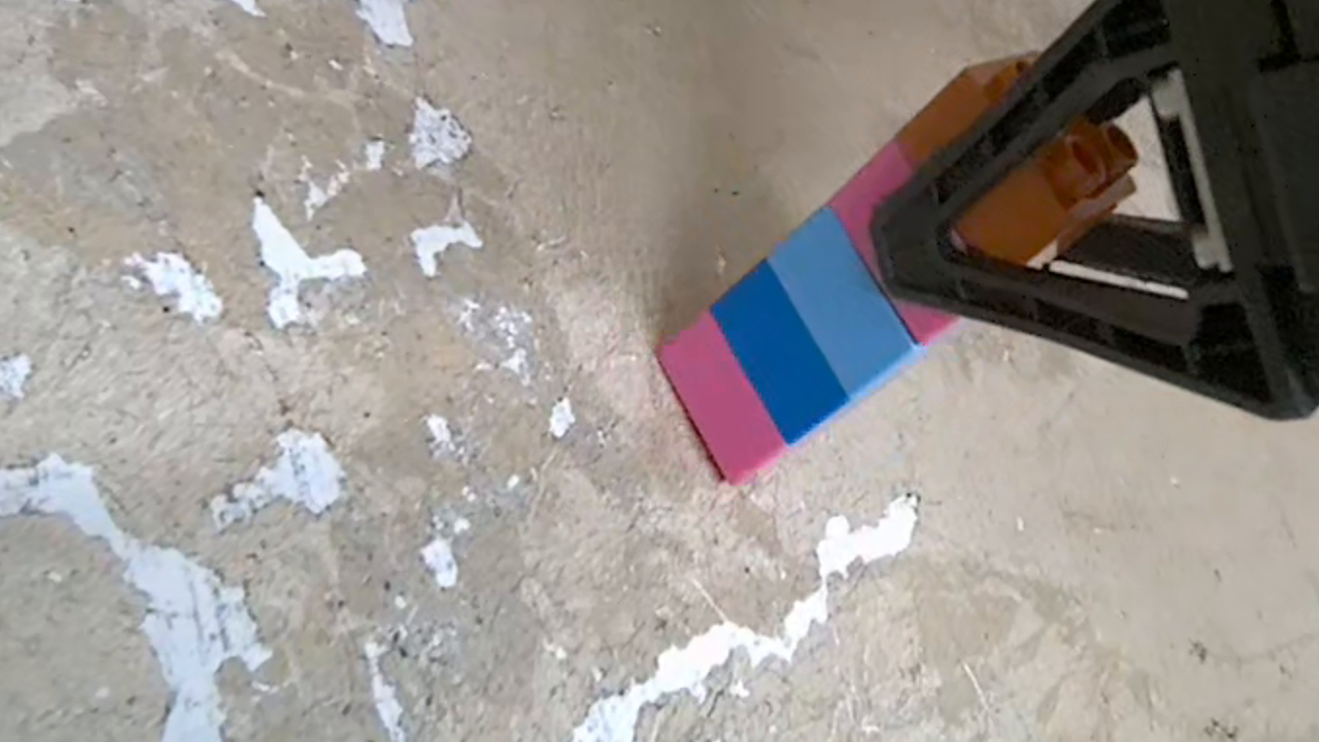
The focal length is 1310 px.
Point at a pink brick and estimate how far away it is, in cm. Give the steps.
Location: (708, 377)
Opposite edges: (682, 333), (759, 472)
Span in the image = sqrt((759 - 682)^2 + (472 - 333)^2) = 159 px
True span: about 3.2 cm
Depth = focal length * true span / span in the image = 1310 * 3.2 / 159 = 26.4 cm
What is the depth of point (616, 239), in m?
0.286
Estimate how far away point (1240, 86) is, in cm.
17.7
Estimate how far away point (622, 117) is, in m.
0.304
